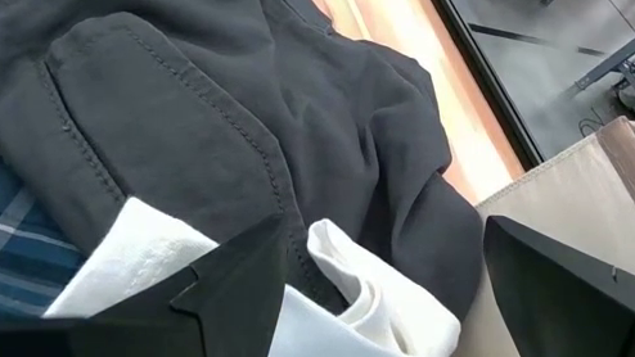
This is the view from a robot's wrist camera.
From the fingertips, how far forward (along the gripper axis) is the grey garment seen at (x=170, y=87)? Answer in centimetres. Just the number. 5.3
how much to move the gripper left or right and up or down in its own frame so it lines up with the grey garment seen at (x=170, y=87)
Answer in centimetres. left 7.6, up 3.0
